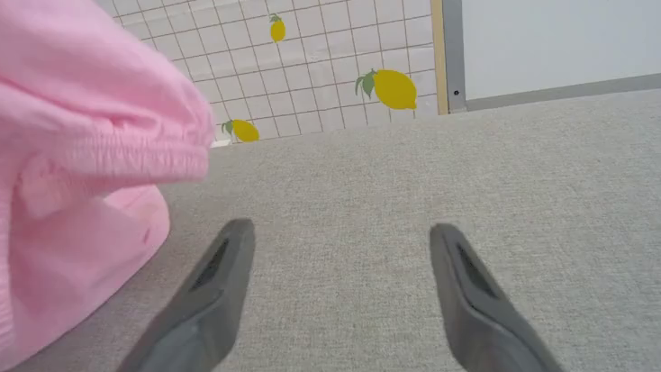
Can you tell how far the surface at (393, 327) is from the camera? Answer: The camera is 0.208 m from the surface at (393, 327).
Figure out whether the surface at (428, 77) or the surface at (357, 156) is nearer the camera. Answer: The surface at (357, 156), I think.
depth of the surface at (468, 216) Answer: Somewhere near 0.262 m.
